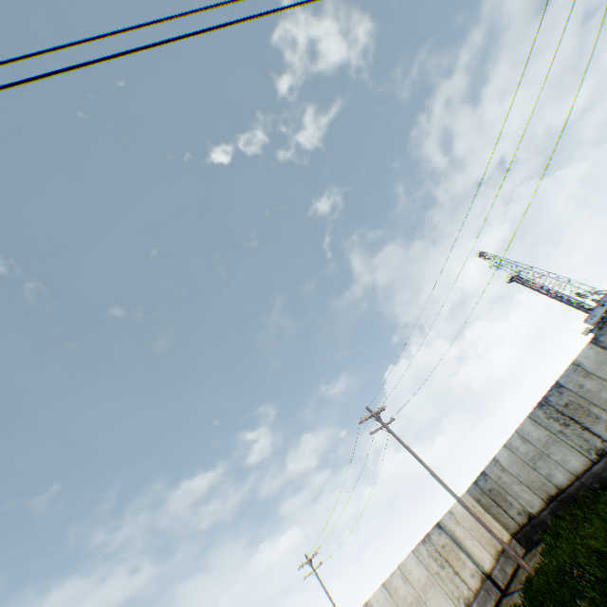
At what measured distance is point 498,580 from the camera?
15375 mm

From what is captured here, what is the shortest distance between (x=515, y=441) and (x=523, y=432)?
0.78m

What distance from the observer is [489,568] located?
623 inches

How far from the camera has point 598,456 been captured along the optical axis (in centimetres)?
1370

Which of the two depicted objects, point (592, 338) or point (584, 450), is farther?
point (584, 450)

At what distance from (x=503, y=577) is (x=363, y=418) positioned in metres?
10.1

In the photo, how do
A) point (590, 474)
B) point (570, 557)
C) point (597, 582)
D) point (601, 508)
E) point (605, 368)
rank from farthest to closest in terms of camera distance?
point (590, 474) > point (605, 368) > point (601, 508) > point (570, 557) > point (597, 582)

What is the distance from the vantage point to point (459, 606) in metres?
14.2

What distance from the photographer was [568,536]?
1245 centimetres

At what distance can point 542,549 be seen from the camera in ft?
45.3

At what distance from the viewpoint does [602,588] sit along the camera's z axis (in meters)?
7.54

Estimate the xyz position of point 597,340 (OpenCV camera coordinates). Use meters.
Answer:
(12.67, 1.57, 13.05)

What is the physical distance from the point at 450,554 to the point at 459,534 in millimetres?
1365

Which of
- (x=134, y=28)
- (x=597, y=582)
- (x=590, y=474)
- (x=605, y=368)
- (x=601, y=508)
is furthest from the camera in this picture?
(x=590, y=474)

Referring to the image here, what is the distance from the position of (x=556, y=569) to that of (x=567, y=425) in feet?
20.4

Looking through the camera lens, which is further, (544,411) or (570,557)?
(544,411)

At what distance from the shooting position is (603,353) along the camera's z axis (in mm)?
12977

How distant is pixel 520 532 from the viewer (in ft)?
55.6

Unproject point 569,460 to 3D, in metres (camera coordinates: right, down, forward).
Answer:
(12.79, 7.55, 14.59)

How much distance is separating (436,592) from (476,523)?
16.3 feet

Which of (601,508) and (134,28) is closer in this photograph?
(134,28)

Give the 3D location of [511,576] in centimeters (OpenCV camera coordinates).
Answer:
(1109, 1453, 1617)

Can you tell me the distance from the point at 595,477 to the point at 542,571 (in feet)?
17.2
